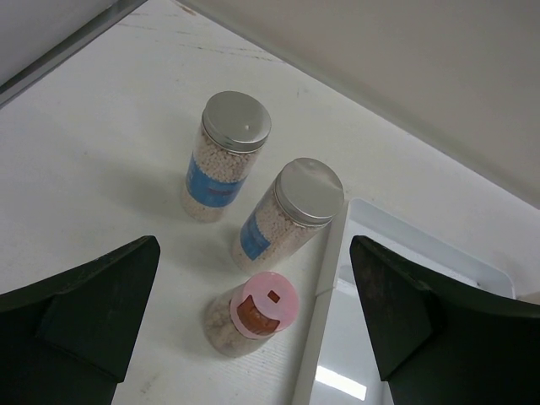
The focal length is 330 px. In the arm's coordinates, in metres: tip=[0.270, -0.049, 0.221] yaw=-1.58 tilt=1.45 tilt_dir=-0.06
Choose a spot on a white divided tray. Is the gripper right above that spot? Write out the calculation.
White divided tray: pixel (338, 370)
Spot straight below the gripper: (178, 332)
Gap right in the picture ≈ 0.173 m
Gap up in the picture ≈ -0.028 m
Picture right, in the arm's axes = (cos(yaw), sin(yaw)) = (cos(-1.58), sin(-1.58)) = (-0.009, -1.000)
Picture up, in the arm's axes = (-sin(yaw), cos(yaw)) = (1.000, -0.009)
Move = gap right * picture right + gap up * picture up = 0.173 * (-0.009, -1.000) + (-0.028) * (1.000, -0.009) = (-0.030, -0.173) m
New position = tip + move = (0.270, -0.049) + (-0.030, -0.173) = (0.240, -0.222) m
Length of the move = sqrt((-0.030)^2 + (-0.173)^2) = 0.176 m
Lined up (within 0.02 m)? 0.176 >= 0.02, so no
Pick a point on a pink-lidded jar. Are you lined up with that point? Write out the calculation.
Pink-lidded jar: pixel (245, 316)
Spot straight below the gripper: (178, 332)
Gap right in the picture ≈ 0.034 m
Gap up in the picture ≈ -0.004 m
Picture right, in the arm's axes = (cos(yaw), sin(yaw)) = (cos(-1.58), sin(-1.58)) = (-0.009, -1.000)
Picture up, in the arm's axes = (-sin(yaw), cos(yaw)) = (1.000, -0.009)
Move = gap right * picture right + gap up * picture up = 0.034 * (-0.009, -1.000) + (-0.004) * (1.000, -0.009) = (-0.004, -0.034) m
New position = tip + move = (0.270, -0.049) + (-0.004, -0.034) = (0.266, -0.083) m
Length of the move = sqrt((-0.004)^2 + (-0.034)^2) = 0.034 m
Lined up (within 0.02 m)? 0.034 >= 0.02, so no
